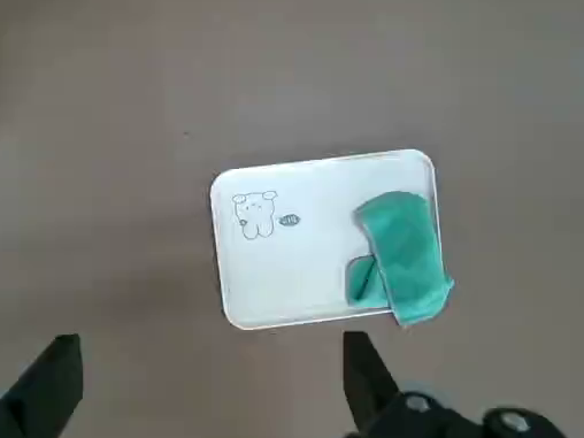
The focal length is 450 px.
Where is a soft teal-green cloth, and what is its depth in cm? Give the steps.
Pixel: (404, 273)
Opposite edges: (372, 200), (411, 324)
Span in the image = √((411 - 372)² + (324 - 200)²) = 130 px
True span ≈ 17.4 cm
Distance from the camera = focal length × true span / span in the image = 450 × 17.4 / 130 = 60.2 cm
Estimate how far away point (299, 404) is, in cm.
62.0
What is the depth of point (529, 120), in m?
0.616
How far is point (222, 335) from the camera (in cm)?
61.4
